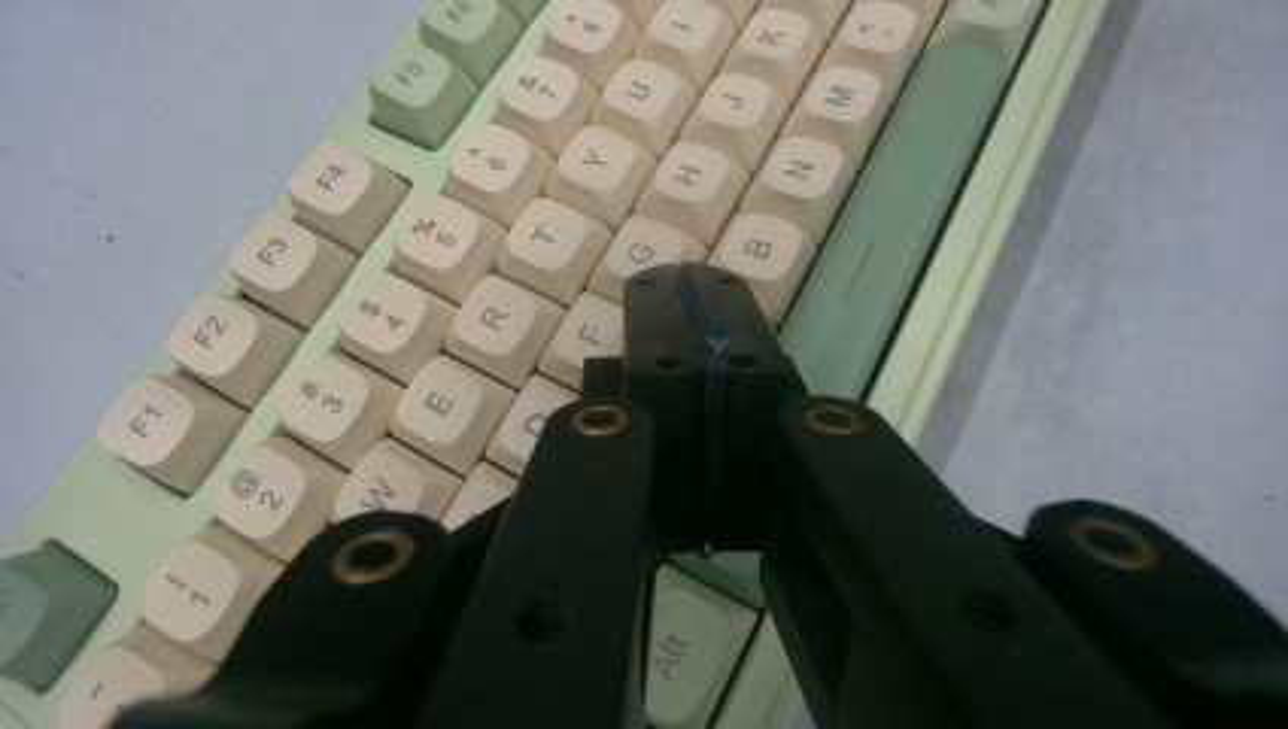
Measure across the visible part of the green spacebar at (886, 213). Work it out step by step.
Physical span: about 1.7 cm
Opposite edges: (853, 198), (938, 238)
Span in the image = sqrt((938 - 853)^2 + (238 - 198)^2) = 94 px
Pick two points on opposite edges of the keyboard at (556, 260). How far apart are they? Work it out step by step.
Physical span: about 20.1 cm
Opposite edges: (101, 423), (1074, 76)
Span in the image = sqrt((1074 - 101)^2 + (423 - 76)^2) = 1033 px
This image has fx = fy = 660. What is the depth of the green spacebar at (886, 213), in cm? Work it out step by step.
Distance = focal length * physical span / span in the image = 660 * 1.7 / 94 = 11.9 cm
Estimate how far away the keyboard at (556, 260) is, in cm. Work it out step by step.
Distance = focal length * physical span / span in the image = 660 * 20.1 / 1033 = 12.8 cm
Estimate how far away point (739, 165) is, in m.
0.13
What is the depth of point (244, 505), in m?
0.11
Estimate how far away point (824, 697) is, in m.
0.07
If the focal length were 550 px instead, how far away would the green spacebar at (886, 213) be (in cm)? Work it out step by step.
Distance = focal length * physical span / span in the image = 550 * 1.7 / 94 = 9.9 cm
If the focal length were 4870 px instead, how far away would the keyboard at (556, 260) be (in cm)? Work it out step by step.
Distance = focal length * physical span / span in the image = 4870 * 20.1 / 1033 = 94.8 cm
